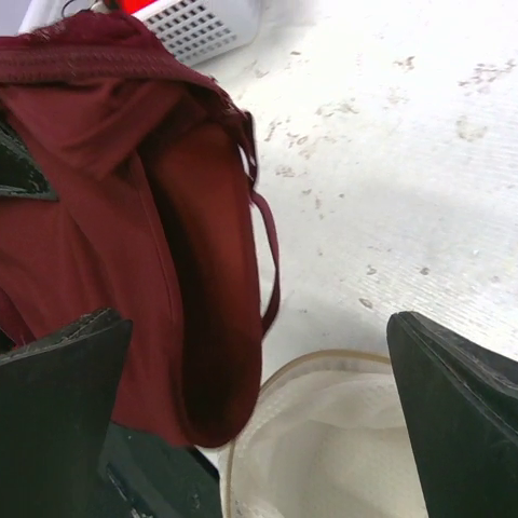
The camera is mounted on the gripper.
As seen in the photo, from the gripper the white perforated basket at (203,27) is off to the left.
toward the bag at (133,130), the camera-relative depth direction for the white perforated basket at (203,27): closer
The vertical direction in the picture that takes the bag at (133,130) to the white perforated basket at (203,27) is up.
